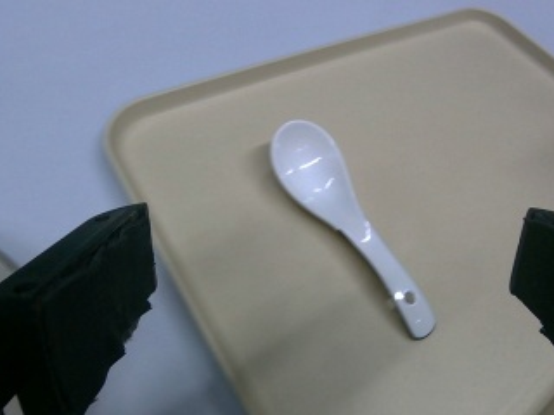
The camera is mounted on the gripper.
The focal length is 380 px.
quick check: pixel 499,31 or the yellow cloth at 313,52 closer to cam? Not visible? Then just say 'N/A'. N/A
